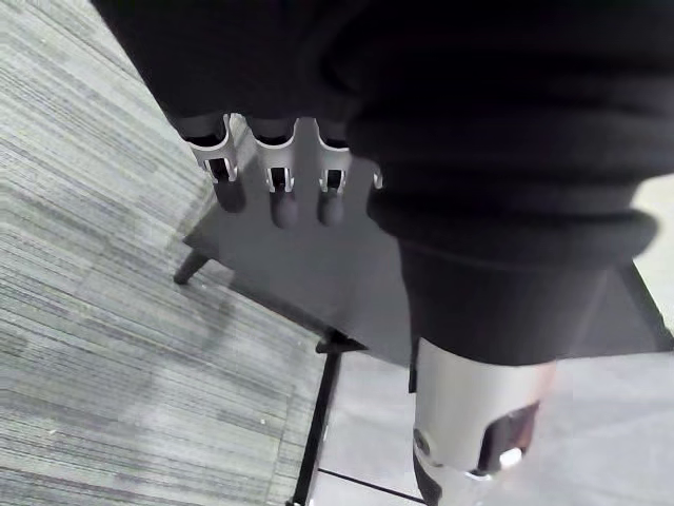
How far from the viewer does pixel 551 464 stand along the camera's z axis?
392mm

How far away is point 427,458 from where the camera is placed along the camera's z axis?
8.9 cm

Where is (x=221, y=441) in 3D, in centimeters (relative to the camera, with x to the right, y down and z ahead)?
(-24.0, 34.9, 62.4)

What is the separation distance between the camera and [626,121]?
1.71 inches

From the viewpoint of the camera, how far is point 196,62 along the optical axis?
0.205 ft

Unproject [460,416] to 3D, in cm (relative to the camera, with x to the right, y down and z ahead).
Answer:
(3.1, 4.0, 8.3)

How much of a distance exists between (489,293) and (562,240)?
0.61 inches

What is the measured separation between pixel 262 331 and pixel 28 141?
1.812 feet

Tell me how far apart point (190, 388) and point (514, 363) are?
67.0cm

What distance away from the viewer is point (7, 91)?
1.780 ft

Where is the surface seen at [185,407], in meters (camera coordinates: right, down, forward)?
(-0.297, 0.270, 0.598)

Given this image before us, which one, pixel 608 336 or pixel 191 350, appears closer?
pixel 608 336

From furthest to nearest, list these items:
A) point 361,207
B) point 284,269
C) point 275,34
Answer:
point 284,269 → point 361,207 → point 275,34

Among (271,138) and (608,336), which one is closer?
(271,138)

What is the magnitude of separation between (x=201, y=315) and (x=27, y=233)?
307 mm

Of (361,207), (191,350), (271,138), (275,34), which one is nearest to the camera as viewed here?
(275,34)

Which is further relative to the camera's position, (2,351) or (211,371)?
(211,371)

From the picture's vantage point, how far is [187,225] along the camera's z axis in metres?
0.684

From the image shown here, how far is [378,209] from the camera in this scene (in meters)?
0.067

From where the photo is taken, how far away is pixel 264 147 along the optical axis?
5.29 inches

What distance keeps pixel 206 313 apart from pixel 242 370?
0.146 m

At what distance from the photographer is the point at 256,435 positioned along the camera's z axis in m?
0.673

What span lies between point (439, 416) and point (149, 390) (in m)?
0.634
